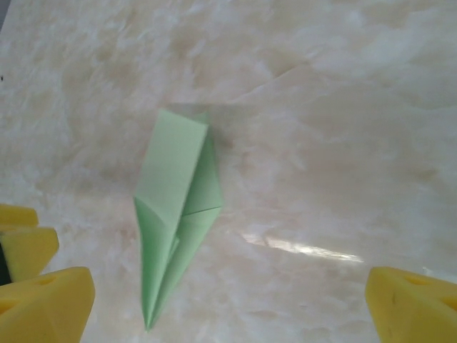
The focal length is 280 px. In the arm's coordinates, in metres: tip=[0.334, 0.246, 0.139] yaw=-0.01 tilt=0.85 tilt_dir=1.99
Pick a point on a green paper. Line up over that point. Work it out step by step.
Green paper: pixel (161, 207)
Spot straight below the gripper: (304, 270)
Gap right in the image: about -0.133 m
Gap up in the image: about 0.058 m
Image right, in the arm's axes = (cos(yaw), sin(yaw)) = (cos(-0.01), sin(-0.01)) = (1.000, -0.010)
Image up, in the arm's axes = (-sin(yaw), cos(yaw)) = (0.010, 1.000)
Move = gap right * image right + gap up * image up = -0.133 * (1.000, -0.010) + 0.058 * (0.010, 1.000) = (-0.132, 0.059) m
Target = tip + move = (0.334, 0.246) + (-0.132, 0.059) = (0.202, 0.305) m
Length of the move = sqrt((-0.132)^2 + 0.059^2) = 0.145 m
Lined up before the move (within 0.02 m)? 0.145 >= 0.02, so no
